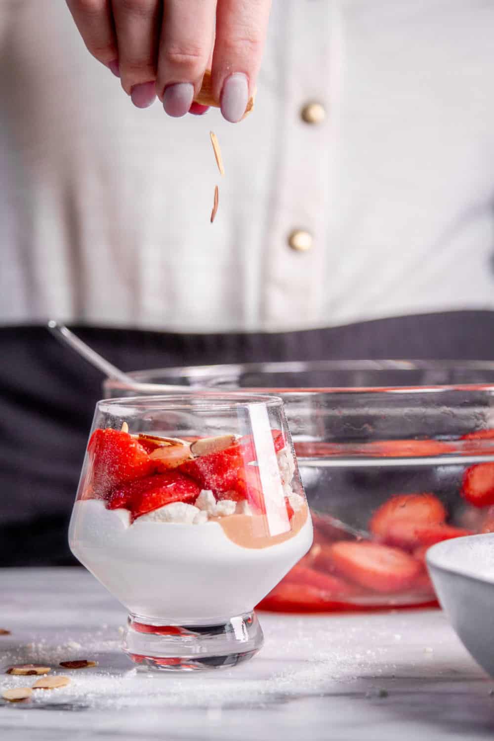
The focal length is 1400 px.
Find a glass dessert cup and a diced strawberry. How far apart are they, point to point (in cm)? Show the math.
Glass dessert cup: pixel (191, 520), depth ≈ 45.5 cm
Diced strawberry: pixel (154, 493), depth ≈ 45.5 cm
Difference in the image plane ≈ 1.5 cm
Depth difference = 45.5 - 45.5 = 0.0 cm
Straight-line distance = √(difference in the image plane² + depth difference²) = √(1.5² + 0.0²) = 1.5 cm
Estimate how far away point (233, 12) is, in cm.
52.7
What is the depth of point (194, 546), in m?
0.454
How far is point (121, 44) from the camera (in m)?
0.522
